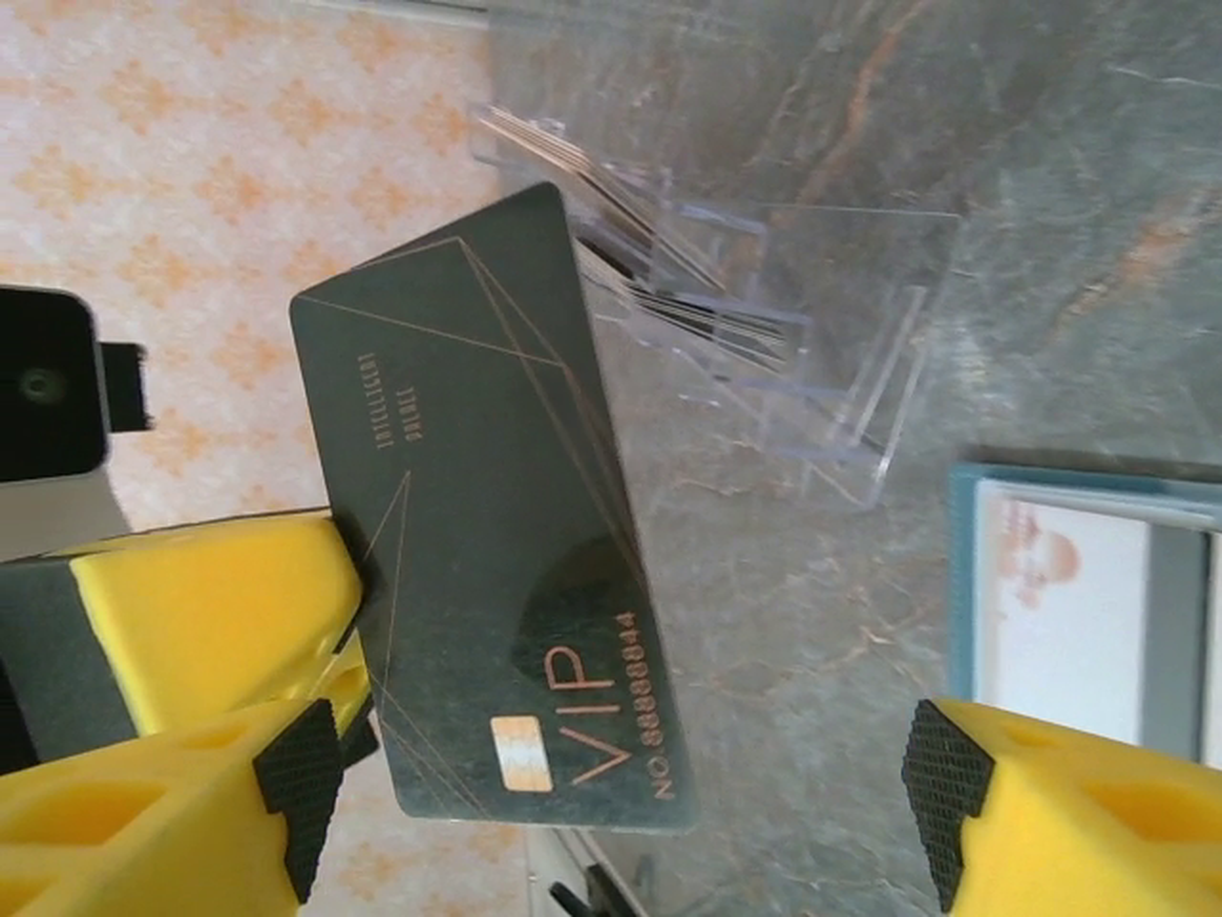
the thin credit card @ [524, 698] end-to-end length:
85 millimetres.
distance camera to the thin credit card @ [524, 698]:
105 millimetres.
